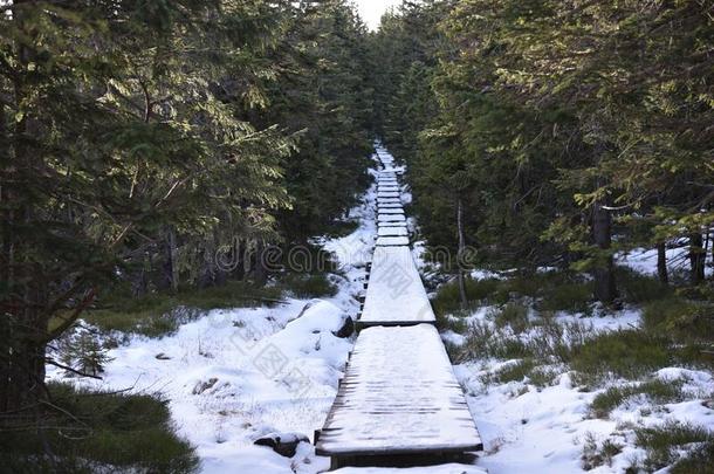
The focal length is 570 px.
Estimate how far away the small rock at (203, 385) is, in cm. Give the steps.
Edge pixels: (191, 392), (218, 378)
Actual size ~ 49.2 cm
Size in the image = sqrt((218 - 191)**2 + (392 - 378)**2) = 30 px
Depth = focal length * actual size / size in the image = 570 * 49.2 / 30 = 934.8 cm
